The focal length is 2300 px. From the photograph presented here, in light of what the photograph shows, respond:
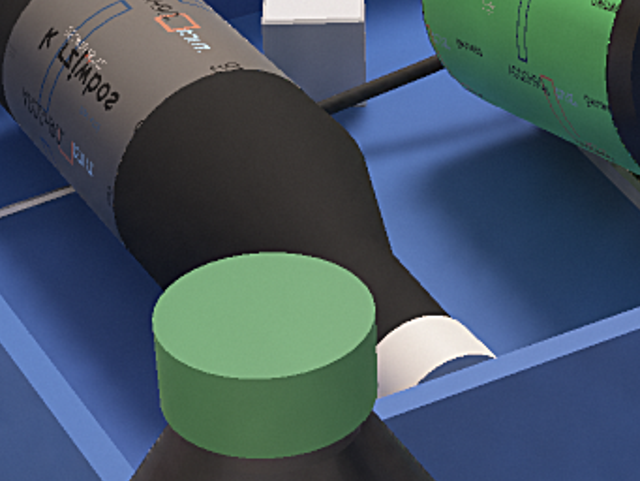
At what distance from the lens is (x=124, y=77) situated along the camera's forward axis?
22.75 inches

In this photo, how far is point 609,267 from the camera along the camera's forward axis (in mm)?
604

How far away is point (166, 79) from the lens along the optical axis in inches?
22.42

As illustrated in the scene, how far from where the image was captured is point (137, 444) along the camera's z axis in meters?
0.55

